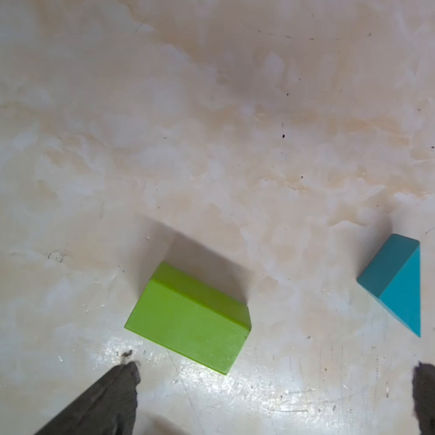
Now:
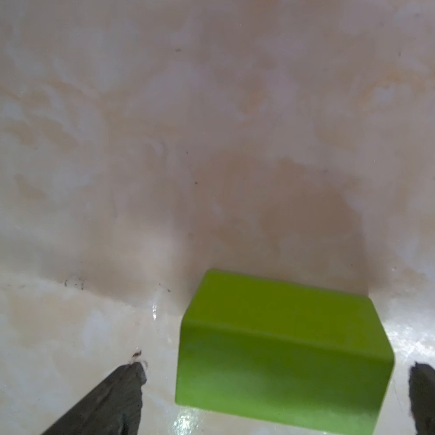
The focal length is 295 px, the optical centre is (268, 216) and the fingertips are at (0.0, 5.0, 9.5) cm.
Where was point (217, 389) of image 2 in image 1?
[153, 325]
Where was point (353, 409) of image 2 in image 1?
[223, 354]
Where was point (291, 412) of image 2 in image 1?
[190, 349]
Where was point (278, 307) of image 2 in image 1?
[194, 283]
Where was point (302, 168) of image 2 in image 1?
[219, 210]
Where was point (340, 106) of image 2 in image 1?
[243, 184]
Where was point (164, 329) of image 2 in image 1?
[113, 298]
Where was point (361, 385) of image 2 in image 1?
[230, 340]
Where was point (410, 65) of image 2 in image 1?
[277, 173]
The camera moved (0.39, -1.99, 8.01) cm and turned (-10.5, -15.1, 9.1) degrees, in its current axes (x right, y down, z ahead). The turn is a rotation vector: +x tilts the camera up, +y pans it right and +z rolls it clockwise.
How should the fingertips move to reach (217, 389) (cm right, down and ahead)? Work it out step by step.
Same point in image 1: (153, 325)
Lens distortion: small
Corrected for the turn = (153, 325) rotated by (10.5, 15.1, -9.1) degrees = (252, 272)
Parallax in y = 272 - 389 = -117 px
Pixels from centre = 272 - 216 = 56 px
Depth = (focal length * move down - pixels from centre * move ahead) / parallax = (295 * (-1.99) - 56 * 8.01) / (-117) = (-587.05 - 448.56) / (-117) = -1035.61 / (-117) = 8.9 cm
Right of the camera ~ -1.5 cm
Down from the camera ~ 4.9 cm
Offset = (right, down, depth) - fingertips = (-1.5, 4.9, 8.9) - (0.0, 5.0, 9.5) = (-1.5, -0.1, -0.6) cm
Is that point where the fingertips would close? yes
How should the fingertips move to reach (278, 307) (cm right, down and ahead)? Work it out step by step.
Same point in image 1: (194, 283)
Lens distortion: small
Corrected for the turn = (194, 283) rotated by (10.5, 15.1, -9.1) degrees = (281, 231)
Parallax in y = 231 - 307 = -76 px
Pixels from centre = 231 - 216 = 15 px
Depth = (focal length * move down - pixels from centre * move ahead) / parallax = (295 * (-1.99) - 15 * 8.01) / (-76) = (-587.05 - 120.15) / (-76) = -707.2 / (-76) = 9.3 cm
Right of the camera ~ 0.3 cm
Down from the camera ~ 2.7 cm
Offset = (right, down, depth) - fingertips = (0.3, 2.7, 9.3) - (0.0, 5.0, 9.5) = (0.3, -2.3, -0.2) cm
Is that point where the fingertips would close? no
